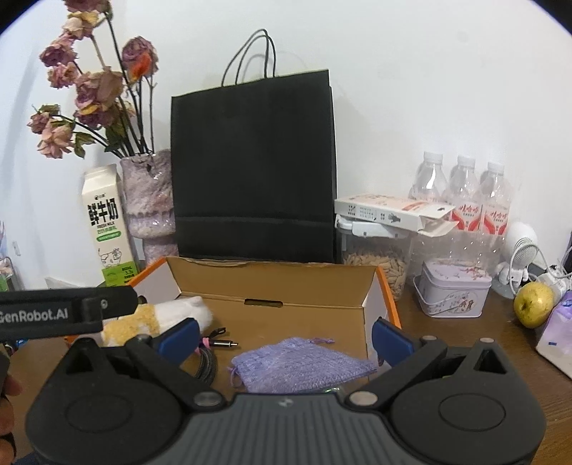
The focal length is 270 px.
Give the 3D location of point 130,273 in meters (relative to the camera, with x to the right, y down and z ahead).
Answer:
(-0.304, 0.029, 0.452)

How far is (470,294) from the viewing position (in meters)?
0.314

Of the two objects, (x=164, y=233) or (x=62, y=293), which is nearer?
(x=62, y=293)

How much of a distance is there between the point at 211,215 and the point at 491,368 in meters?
0.390

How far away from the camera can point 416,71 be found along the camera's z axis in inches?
12.66

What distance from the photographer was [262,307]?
389 millimetres

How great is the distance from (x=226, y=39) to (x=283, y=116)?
0.260 meters

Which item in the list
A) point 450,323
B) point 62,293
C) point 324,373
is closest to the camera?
point 62,293

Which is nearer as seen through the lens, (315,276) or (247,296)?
(315,276)

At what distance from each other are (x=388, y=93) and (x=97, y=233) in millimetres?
564

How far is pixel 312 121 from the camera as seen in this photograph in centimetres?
29.8

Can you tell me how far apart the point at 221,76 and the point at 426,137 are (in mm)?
381

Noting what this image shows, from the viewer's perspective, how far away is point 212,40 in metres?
0.370

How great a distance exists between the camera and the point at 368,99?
36.6cm

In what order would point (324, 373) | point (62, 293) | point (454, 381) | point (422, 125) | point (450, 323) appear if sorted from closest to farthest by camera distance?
point (454, 381)
point (62, 293)
point (324, 373)
point (450, 323)
point (422, 125)

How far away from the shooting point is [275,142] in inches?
12.85

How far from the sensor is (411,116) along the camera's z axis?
35.8 cm

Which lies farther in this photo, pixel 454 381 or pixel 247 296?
pixel 247 296

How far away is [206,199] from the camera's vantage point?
1.260 ft

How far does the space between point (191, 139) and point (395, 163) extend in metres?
0.330

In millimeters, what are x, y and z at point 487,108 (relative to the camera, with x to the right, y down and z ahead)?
(348, -260, 306)

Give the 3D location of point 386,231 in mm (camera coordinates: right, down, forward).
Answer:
(130, -34, 331)
